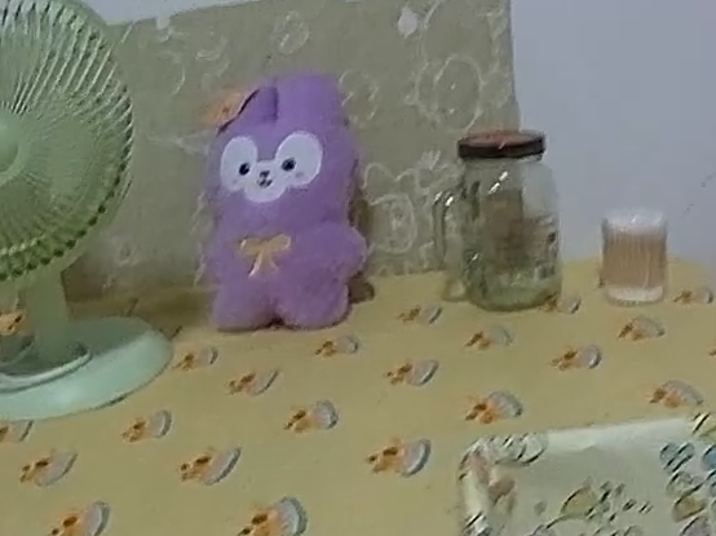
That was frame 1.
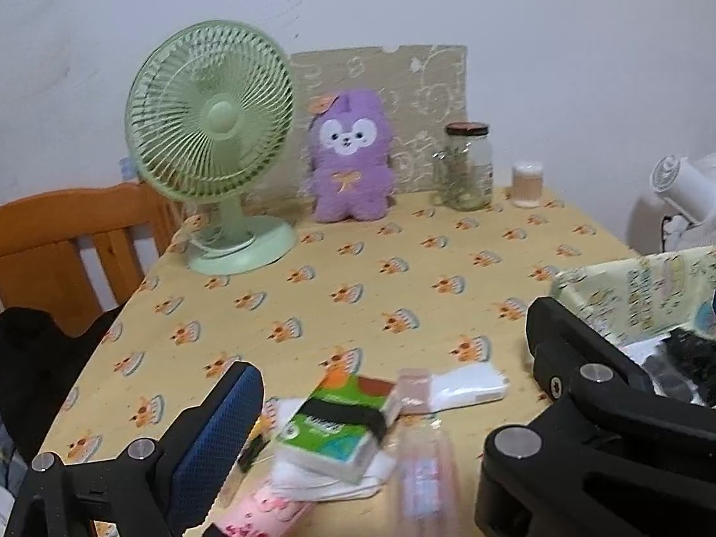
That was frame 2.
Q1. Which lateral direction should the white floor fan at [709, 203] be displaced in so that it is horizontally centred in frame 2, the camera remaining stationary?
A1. left

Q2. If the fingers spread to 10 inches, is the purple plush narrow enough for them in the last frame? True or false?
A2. True

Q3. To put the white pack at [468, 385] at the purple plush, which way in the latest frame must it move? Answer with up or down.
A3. up

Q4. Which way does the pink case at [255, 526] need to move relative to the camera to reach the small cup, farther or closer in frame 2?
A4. farther

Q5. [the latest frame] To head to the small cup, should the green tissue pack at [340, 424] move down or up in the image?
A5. up

